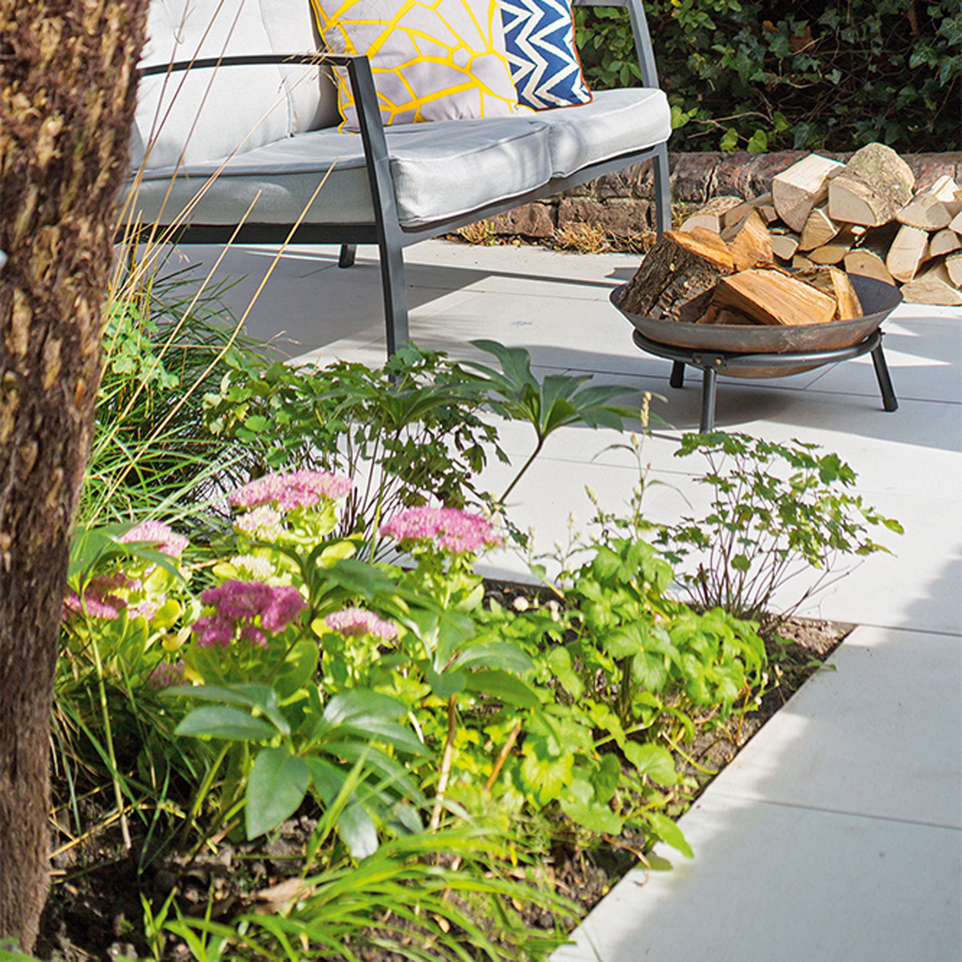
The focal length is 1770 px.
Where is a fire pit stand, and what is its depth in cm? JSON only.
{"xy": [761, 364], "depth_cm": 336.2}
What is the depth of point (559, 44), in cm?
465.8
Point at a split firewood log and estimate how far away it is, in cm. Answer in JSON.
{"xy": [773, 298], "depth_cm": 339.2}
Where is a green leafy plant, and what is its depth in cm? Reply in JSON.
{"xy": [360, 428], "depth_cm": 262.4}
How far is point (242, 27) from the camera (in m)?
4.330
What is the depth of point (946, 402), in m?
3.672
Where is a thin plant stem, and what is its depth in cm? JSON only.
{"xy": [109, 744], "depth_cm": 213.1}
